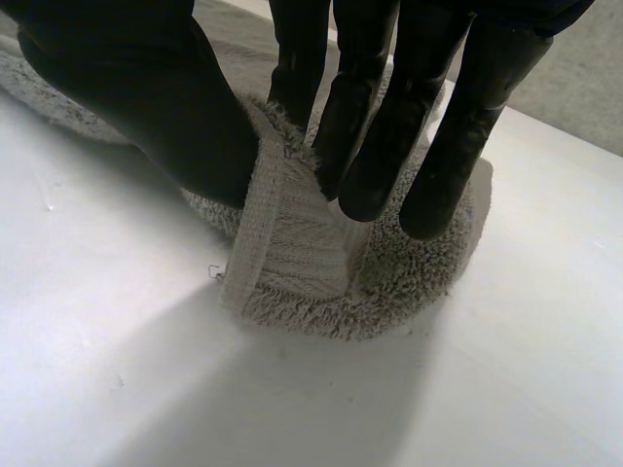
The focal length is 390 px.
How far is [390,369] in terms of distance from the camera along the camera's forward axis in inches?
5.55

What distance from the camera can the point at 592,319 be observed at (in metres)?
0.199

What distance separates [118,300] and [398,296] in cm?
11.0

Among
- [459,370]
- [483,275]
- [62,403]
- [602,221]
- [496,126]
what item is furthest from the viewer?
[496,126]

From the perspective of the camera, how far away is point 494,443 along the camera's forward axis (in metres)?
0.129

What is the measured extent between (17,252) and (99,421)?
0.074m

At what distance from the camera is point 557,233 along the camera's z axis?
0.869ft

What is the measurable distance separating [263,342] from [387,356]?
0.156 feet

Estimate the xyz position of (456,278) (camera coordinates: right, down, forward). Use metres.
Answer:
(0.074, 0.024, 0.191)

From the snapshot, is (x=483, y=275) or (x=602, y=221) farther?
(x=602, y=221)

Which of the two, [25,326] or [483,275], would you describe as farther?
[483,275]

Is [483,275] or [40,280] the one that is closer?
[40,280]

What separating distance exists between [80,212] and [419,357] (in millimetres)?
150

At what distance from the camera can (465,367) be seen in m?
0.152

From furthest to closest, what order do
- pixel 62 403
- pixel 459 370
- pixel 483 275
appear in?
pixel 483 275
pixel 459 370
pixel 62 403

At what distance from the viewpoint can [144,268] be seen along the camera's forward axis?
0.480 feet

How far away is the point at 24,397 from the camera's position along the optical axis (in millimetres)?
106

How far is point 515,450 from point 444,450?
0.028m

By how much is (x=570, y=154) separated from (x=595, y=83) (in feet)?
0.458

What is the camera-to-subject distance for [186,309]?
0.138 metres

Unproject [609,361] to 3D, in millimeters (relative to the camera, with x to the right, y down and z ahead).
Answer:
(140, 61, 177)

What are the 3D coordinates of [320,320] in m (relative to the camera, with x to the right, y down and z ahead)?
(0.005, 0.034, 0.146)

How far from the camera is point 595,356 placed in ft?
0.578
